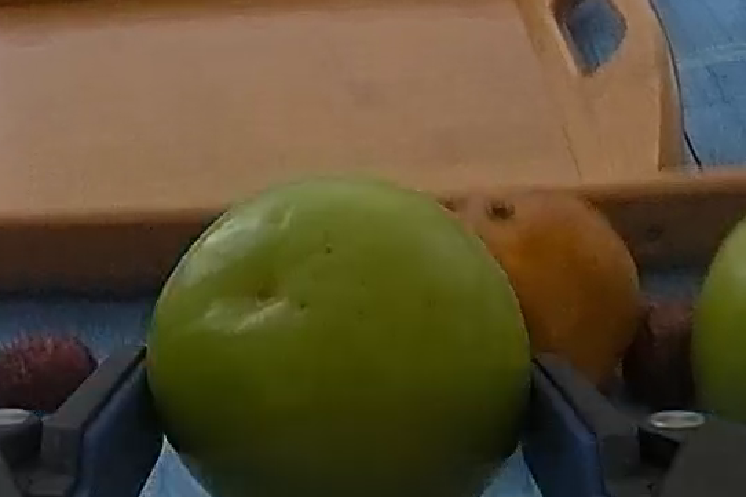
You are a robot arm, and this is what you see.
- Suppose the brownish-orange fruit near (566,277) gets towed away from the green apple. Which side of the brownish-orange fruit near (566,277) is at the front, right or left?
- right
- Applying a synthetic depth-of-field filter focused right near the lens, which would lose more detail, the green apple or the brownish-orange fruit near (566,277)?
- the brownish-orange fruit
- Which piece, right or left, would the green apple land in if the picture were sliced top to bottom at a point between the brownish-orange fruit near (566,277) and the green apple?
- left
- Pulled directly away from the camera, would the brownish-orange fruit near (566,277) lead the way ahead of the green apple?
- yes
